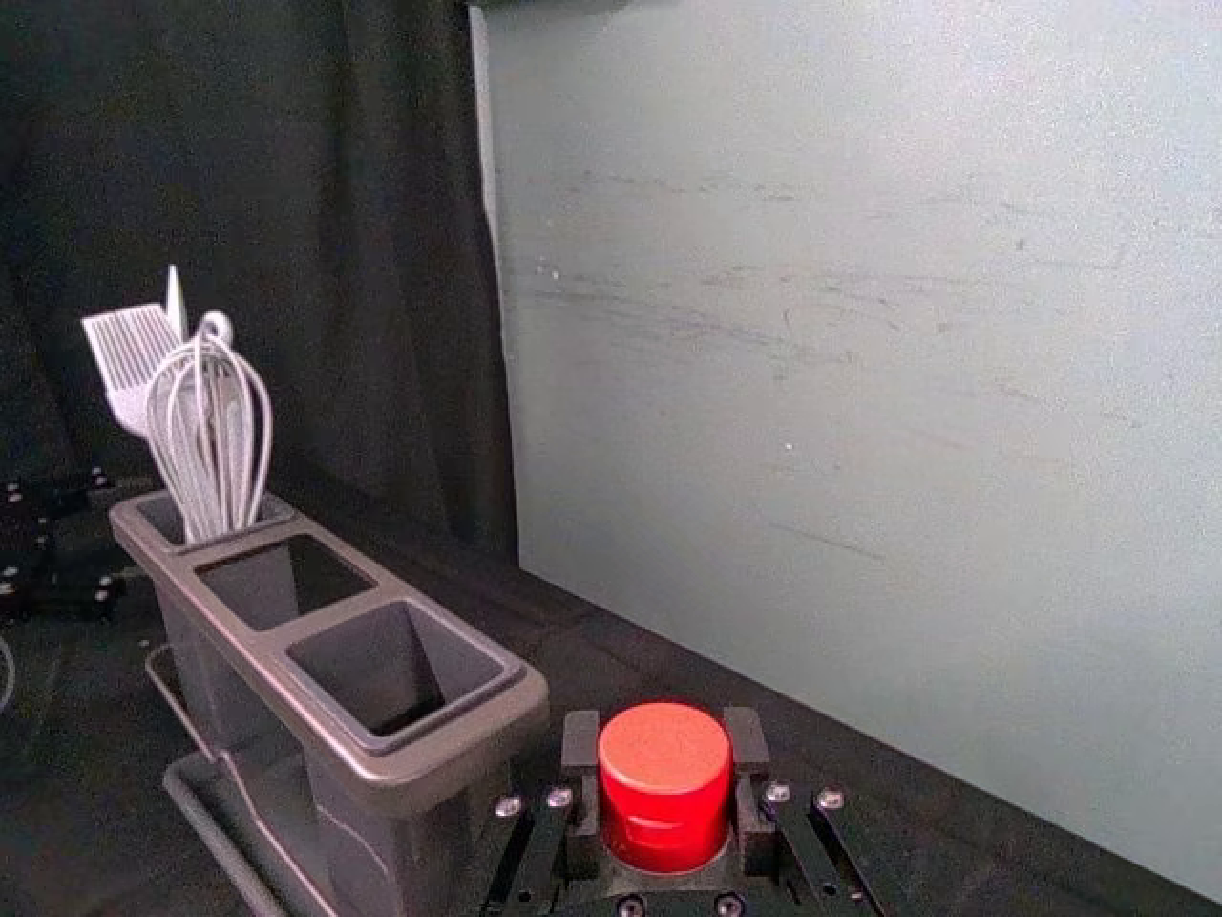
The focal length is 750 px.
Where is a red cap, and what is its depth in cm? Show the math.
Location: (665, 767)
Opposite edges: (665, 702), (665, 874)
Apparent size = 874 - 702 = 172 px
True size ≈ 2.8 cm
Depth = focal length × true size / apparent size = 750 × 2.8 / 172 = 12.2 cm
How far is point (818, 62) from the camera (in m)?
0.621
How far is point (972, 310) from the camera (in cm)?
60.0
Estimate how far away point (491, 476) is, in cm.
99.6
